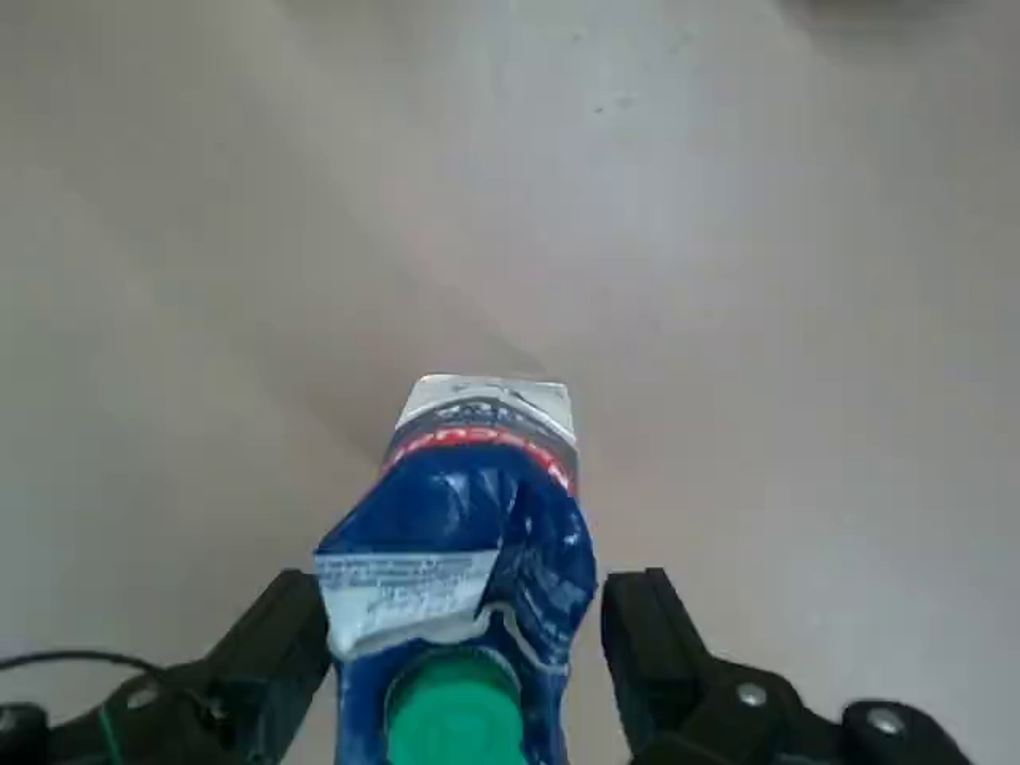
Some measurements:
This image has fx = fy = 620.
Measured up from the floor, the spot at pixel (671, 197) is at 0.0 cm.
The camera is 31.2 cm above the floor.
